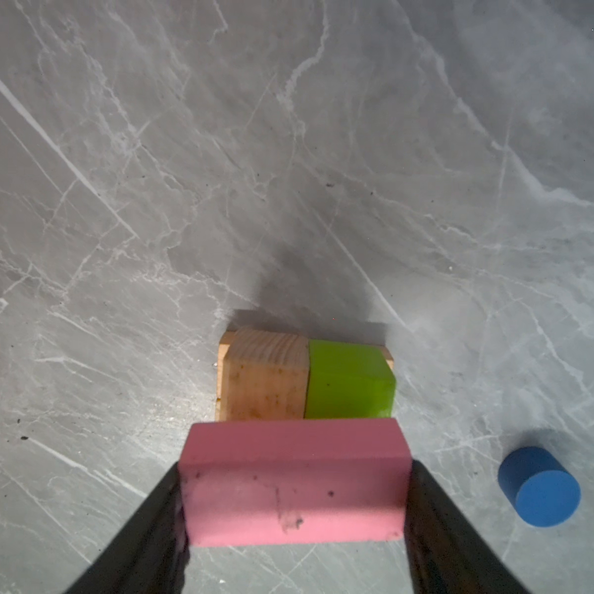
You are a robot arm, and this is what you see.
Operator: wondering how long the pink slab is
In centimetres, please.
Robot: 5.9cm.
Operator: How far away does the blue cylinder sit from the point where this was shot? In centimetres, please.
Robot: 15.3cm.
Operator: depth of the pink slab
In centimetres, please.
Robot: 8.6cm.
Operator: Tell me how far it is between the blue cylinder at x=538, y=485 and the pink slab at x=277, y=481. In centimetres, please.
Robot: 13.9cm.
